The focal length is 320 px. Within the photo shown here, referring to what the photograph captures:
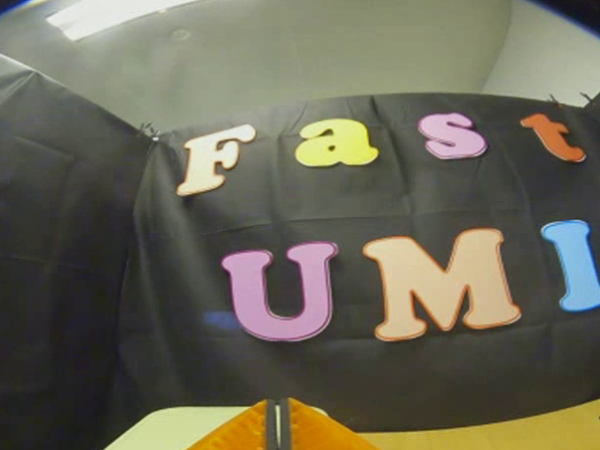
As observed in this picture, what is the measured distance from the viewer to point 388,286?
2.216 ft

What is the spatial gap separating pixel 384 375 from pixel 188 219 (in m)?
0.735

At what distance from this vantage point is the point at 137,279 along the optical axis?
0.873m

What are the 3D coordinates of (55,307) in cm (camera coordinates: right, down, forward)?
(-60.9, 20.2, 58.0)

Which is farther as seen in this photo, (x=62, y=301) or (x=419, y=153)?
(x=419, y=153)

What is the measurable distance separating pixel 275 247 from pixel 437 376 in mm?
540

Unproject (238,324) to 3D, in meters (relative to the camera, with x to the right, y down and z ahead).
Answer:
(-0.163, 0.295, 0.778)

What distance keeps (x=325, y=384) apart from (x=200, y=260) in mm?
517

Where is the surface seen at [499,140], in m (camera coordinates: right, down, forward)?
(0.543, -0.288, 0.713)

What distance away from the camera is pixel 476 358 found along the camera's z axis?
0.573m

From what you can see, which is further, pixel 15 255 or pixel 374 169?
pixel 374 169

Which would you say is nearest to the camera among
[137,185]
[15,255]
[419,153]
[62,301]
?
[15,255]

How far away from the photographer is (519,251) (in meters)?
0.596

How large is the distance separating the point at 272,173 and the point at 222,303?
432 millimetres

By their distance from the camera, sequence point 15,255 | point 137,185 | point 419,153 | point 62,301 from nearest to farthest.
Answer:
point 15,255, point 62,301, point 419,153, point 137,185

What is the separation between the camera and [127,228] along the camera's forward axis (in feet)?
3.018

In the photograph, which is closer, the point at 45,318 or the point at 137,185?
the point at 45,318

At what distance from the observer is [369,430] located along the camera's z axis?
2.014ft

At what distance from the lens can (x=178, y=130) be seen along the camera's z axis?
1.151 meters

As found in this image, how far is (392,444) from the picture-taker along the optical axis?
54.8cm

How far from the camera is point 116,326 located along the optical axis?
777mm

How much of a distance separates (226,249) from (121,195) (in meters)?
0.444

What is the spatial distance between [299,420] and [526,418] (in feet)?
2.870
